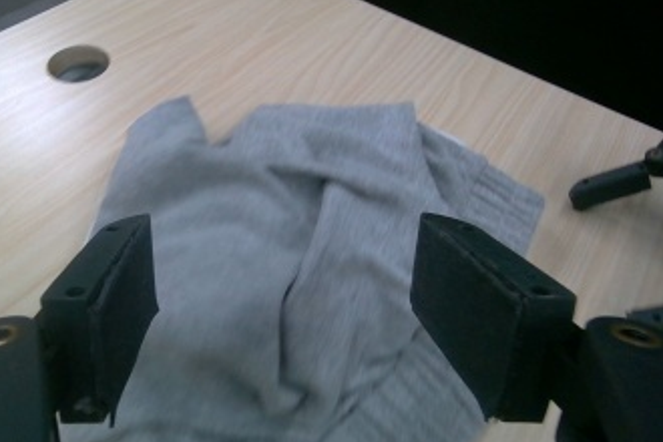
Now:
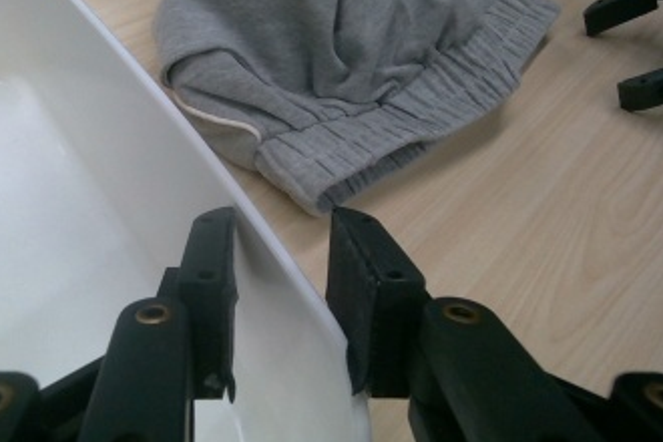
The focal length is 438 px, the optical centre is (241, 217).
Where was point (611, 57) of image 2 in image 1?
[608, 239]
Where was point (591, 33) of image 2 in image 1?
[579, 207]
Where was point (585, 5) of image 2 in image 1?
[564, 158]
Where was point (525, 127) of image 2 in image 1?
hidden
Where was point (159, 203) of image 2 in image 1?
out of view
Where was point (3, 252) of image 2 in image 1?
out of view
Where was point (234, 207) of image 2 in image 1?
moved
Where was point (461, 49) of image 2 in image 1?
hidden
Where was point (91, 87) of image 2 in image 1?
out of view
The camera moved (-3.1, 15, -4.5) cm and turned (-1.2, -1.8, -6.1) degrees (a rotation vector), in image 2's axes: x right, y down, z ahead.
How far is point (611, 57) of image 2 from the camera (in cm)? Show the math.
In image 1: (608, 239)
Lens distortion: small
Without the rotation = (608, 239) rotated by (1.2, 1.8, 6.1) degrees = (627, 271)
Parallax in y = 271 - 57 = 214 px
Pixels from centre = 271 - 217 = 54 px
Depth = (focal length * move down - pixels from centre * move ahead) / parallax = (438 * 15 - 54 * (-4.5)) / 214 = (6570 - (-243)) / 214 = 6813 / 214 = 31.8 cm
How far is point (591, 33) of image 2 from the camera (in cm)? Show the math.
In image 1: (579, 207)
Lens distortion: small
Without the rotation = (579, 207) rotated by (1.2, 1.8, 6.1) degrees = (601, 235)
Parallax in y = 235 - 33 = 202 px
Pixels from centre = 235 - 217 = 18 px
Depth = (focal length * move down - pixels from centre * move ahead) / parallax = (438 * 15 - 18 * (-4.5)) / 202 = (6570 - (-81)) / 202 = 6651 / 202 = 32.9 cm
